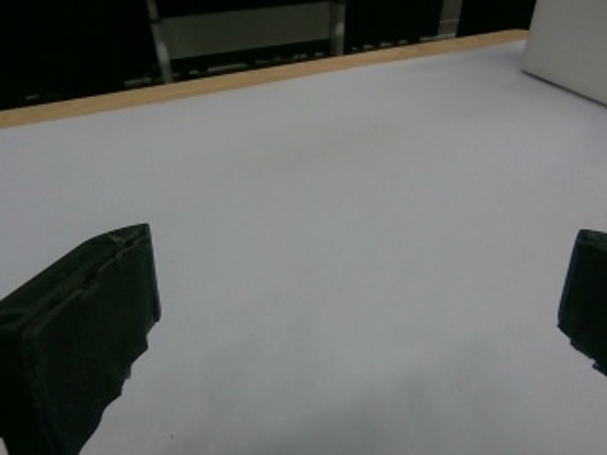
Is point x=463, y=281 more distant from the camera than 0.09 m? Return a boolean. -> true
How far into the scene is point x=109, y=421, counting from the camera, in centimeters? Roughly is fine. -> 16
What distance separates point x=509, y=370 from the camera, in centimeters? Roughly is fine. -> 17
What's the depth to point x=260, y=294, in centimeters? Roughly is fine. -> 21
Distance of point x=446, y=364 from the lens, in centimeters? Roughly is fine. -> 18
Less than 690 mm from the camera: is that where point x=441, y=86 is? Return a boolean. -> true
